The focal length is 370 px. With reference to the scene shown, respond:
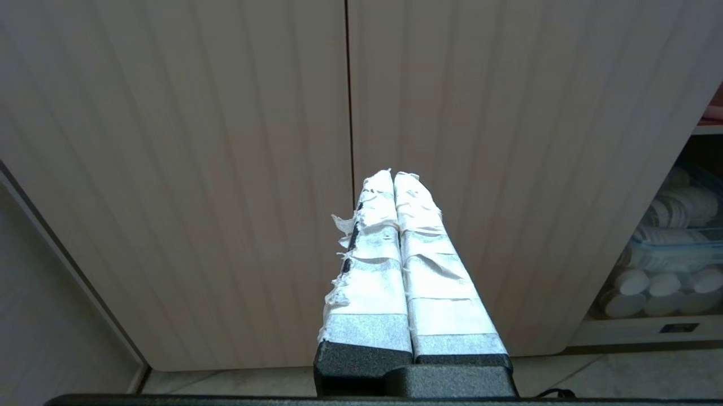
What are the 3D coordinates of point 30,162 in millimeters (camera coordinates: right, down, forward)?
(-401, -55, 445)

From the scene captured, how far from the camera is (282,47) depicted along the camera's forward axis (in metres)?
0.365

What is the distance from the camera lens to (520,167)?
1.529ft

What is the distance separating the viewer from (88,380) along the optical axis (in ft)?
2.116

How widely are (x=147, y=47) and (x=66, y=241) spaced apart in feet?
1.121

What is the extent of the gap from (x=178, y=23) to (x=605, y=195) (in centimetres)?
55.5

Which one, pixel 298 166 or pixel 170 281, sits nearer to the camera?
pixel 298 166

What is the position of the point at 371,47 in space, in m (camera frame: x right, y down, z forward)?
(0.011, -0.161, 0.369)

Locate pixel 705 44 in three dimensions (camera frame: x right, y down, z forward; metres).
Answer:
(0.359, -0.171, 0.381)

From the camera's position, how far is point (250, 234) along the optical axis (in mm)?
518

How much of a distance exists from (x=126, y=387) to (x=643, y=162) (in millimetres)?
983

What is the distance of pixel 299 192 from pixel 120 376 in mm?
588

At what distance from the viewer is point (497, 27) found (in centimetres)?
36.2

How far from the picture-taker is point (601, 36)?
37.1cm

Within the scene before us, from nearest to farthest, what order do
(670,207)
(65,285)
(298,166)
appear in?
(298,166) → (65,285) → (670,207)

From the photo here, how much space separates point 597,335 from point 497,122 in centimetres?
59.9

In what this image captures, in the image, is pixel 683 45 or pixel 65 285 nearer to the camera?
pixel 683 45

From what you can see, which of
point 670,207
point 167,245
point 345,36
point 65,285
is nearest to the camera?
point 345,36

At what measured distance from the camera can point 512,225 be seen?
0.529 meters

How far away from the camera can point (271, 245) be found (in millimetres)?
533

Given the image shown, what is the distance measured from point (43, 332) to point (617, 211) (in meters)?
0.874

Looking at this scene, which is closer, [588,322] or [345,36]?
[345,36]

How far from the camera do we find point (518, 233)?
0.541 meters
